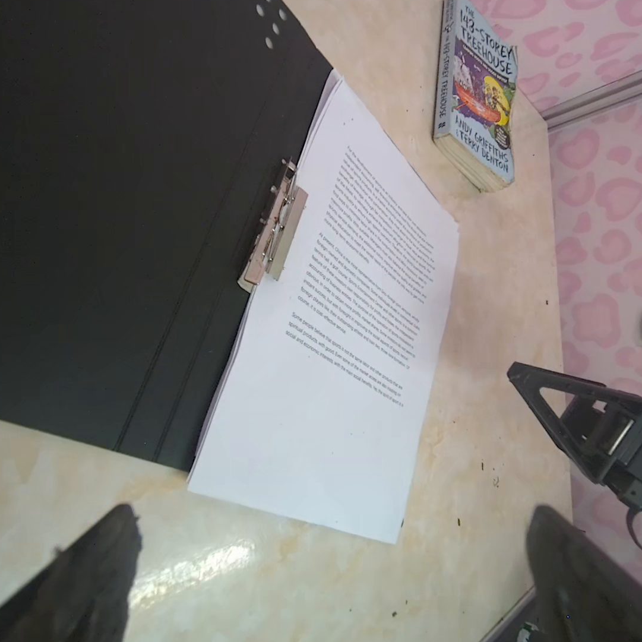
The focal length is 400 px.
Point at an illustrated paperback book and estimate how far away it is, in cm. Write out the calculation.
Pixel: (476, 91)
Endpoints: (473, 184), (478, 11)
Apparent size = √((478 − 473)² + (184 − 11)²) = 173 px
Actual size ≈ 21.6 cm
Depth = focal length × actual size ÷ apparent size = 400 × 21.6 ÷ 173 = 49.9 cm
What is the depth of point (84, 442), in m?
0.186
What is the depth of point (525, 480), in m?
0.544
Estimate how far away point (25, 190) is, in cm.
17.9
